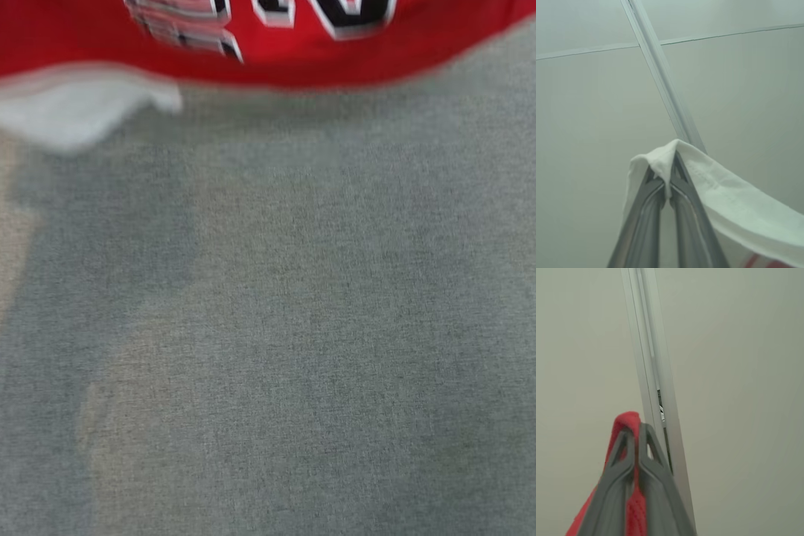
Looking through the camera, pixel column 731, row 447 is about 0.425m away.
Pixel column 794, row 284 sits 0.393m from the camera.
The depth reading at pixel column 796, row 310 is 0.400m.
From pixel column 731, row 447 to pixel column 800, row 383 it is 0.158m.
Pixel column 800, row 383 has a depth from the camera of 0.412m.
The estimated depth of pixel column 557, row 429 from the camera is 0.381m.
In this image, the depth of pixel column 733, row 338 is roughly 0.407m.
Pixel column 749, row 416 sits 0.417m from the camera.
